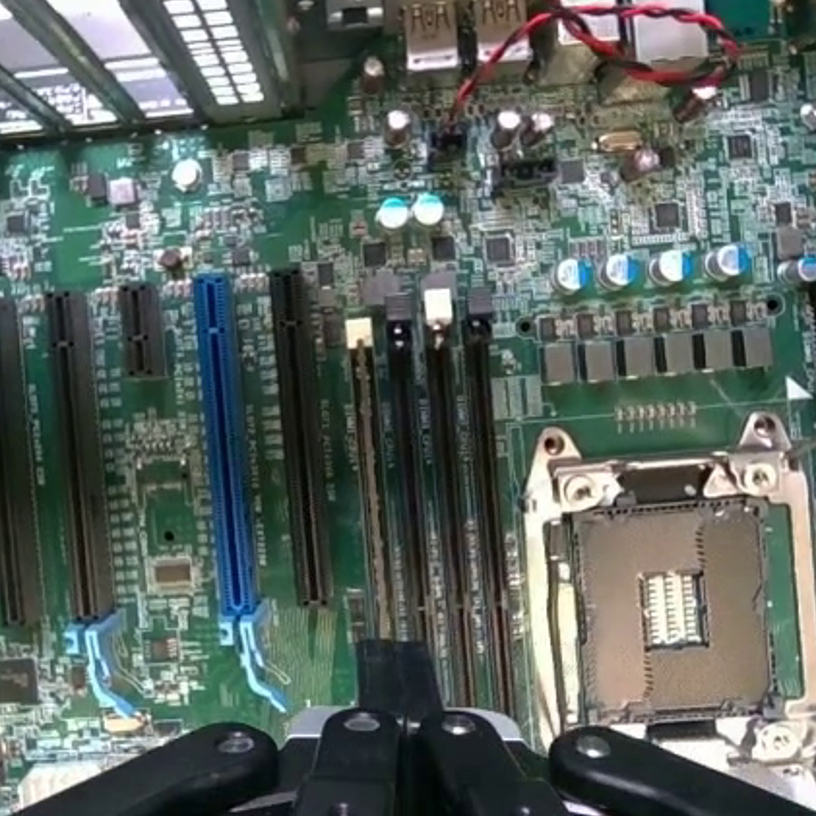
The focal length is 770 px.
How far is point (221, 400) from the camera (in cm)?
20.4
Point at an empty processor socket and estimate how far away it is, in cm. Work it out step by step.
Location: (673, 592)
Opposite edges: (663, 504), (680, 718)
Span in pixels = √((680 − 663)² + (718 − 504)²) = 215 px
Actual span ≈ 5.8 cm
Depth = focal length × actual span / span in pixels = 770 × 5.8 / 215 = 20.8 cm
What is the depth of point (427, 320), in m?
0.191
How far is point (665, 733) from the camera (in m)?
0.204
